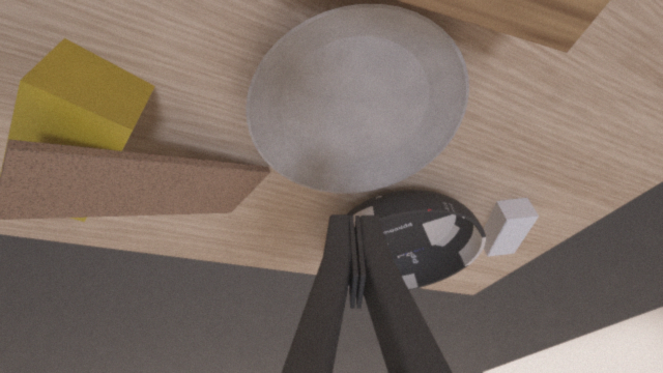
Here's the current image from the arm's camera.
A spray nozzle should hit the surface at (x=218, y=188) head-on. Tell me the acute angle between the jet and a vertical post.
25°.

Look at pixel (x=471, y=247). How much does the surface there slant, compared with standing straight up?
8°.

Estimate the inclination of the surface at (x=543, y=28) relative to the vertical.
90°.

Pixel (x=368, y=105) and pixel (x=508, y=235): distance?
0.195 m.

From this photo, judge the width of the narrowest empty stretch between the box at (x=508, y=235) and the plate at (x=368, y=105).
0.108 m.

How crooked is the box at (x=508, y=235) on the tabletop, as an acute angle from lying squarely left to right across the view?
85°.

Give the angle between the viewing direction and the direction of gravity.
48°.

